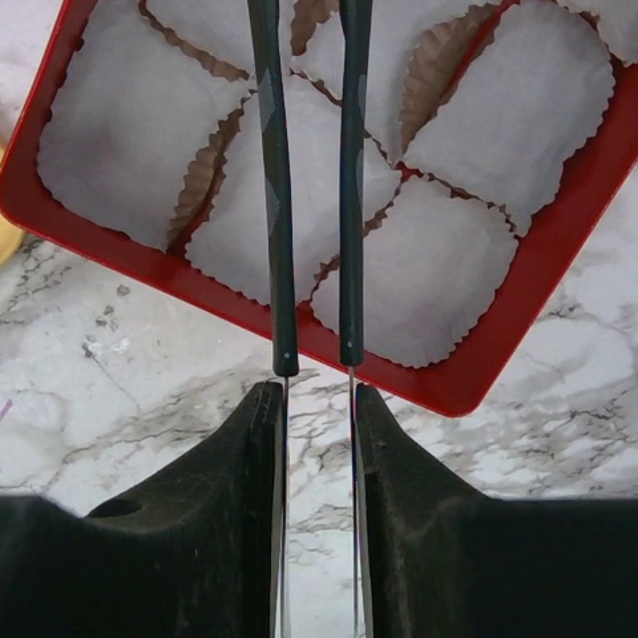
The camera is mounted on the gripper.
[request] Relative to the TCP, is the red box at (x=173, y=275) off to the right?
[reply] Nope.
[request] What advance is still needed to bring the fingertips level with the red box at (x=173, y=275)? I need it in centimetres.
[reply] 7.4 cm.
